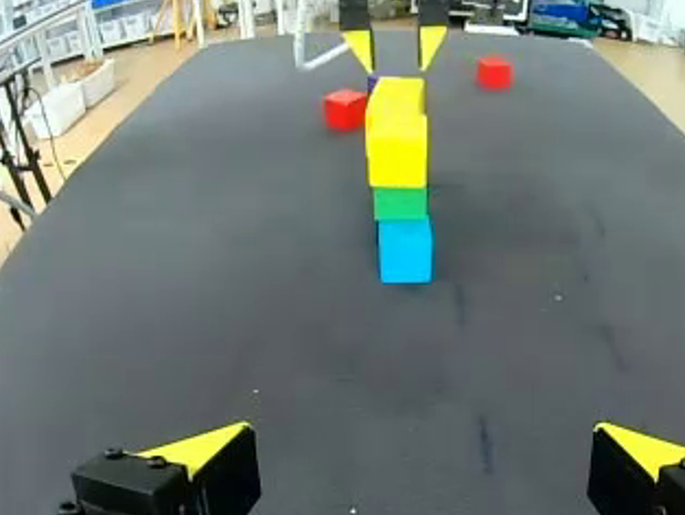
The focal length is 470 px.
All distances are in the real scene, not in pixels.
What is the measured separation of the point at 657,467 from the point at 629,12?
4878mm

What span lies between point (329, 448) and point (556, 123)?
0.388m

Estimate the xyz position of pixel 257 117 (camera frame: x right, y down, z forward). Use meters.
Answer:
(-0.096, -0.148, 0.477)

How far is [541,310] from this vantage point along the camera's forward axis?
24.6cm

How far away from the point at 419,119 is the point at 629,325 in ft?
0.555

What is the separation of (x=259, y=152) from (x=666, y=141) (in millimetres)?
418

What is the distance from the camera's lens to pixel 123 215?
1.187 feet

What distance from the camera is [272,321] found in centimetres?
26.2

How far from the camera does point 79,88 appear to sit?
276.0 centimetres

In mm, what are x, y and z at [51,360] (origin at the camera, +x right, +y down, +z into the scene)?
(-193, 63, 252)

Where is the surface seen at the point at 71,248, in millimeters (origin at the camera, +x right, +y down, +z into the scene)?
(-228, -8, 337)

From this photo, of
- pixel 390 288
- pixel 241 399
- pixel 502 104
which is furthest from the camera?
pixel 502 104

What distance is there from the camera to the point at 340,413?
0.213 meters

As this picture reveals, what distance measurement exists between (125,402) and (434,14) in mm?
310

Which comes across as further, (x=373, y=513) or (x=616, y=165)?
(x=616, y=165)

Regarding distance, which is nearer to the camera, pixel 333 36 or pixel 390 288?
pixel 390 288

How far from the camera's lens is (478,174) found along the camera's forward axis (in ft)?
1.174

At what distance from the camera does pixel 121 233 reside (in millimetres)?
343

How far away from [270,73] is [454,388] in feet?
1.672

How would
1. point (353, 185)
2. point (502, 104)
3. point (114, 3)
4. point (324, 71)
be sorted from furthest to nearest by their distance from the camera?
point (114, 3), point (324, 71), point (502, 104), point (353, 185)

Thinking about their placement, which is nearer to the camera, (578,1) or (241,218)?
(241,218)

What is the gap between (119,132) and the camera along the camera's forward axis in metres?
0.500

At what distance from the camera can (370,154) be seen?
23.9 centimetres
